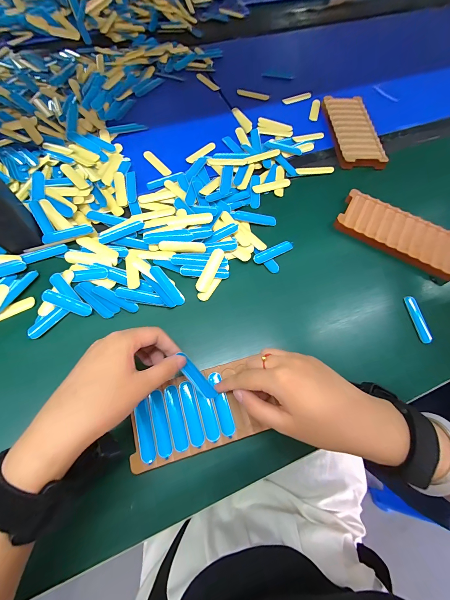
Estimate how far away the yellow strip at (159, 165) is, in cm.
41.5
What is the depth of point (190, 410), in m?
0.262
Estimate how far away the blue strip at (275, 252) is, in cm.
36.2
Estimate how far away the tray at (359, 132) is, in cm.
45.7
